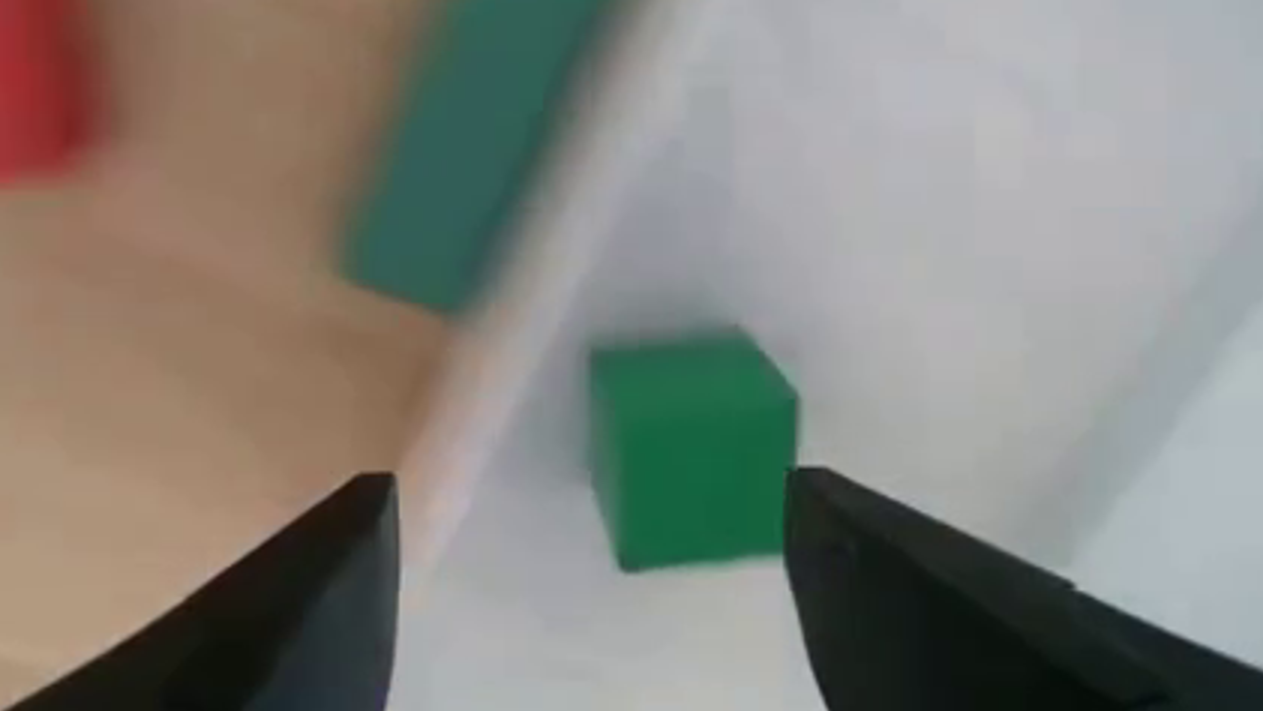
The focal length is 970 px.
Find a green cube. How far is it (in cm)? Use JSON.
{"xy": [694, 442], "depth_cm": 16.1}
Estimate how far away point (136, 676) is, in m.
0.062
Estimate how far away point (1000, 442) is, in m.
0.197
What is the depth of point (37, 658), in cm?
20.2
